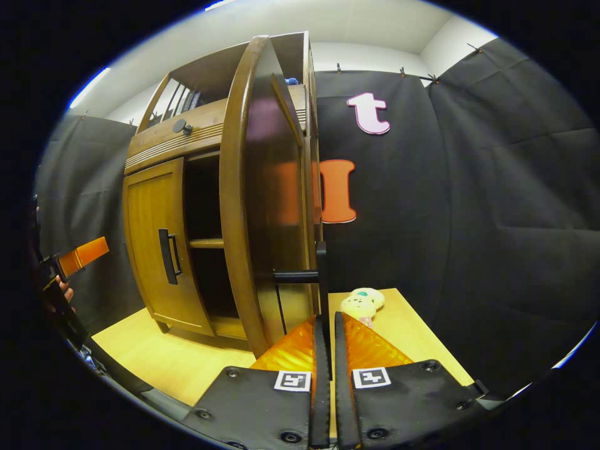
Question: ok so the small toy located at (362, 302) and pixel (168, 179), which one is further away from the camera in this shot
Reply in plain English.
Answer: I think the small toy located at (362, 302).

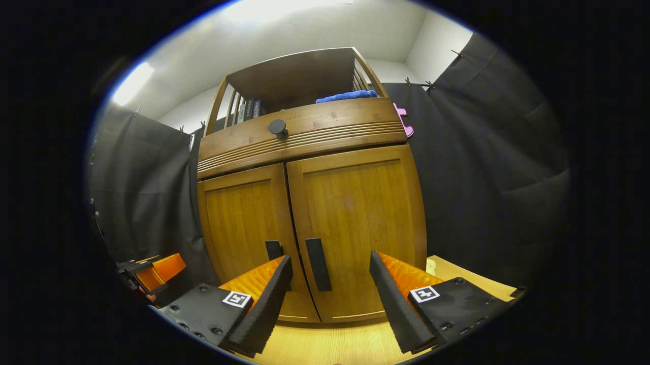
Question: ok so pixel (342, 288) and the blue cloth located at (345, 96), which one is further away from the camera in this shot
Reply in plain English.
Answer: I think the blue cloth located at (345, 96).

